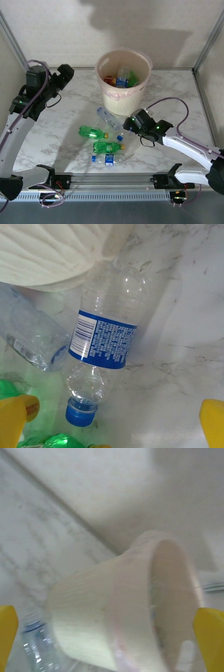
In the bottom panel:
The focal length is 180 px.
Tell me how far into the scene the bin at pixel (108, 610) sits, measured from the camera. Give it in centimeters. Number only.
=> 28.1
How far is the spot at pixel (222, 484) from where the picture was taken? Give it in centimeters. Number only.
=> 45.2
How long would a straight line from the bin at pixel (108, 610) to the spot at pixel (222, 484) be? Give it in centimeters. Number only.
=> 41.5
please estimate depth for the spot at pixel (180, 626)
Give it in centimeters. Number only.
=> 43.5
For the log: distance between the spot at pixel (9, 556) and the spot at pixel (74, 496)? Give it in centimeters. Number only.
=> 27.5
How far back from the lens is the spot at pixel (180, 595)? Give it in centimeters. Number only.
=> 45.9
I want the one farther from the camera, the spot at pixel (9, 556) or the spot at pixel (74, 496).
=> spot at pixel (74, 496)
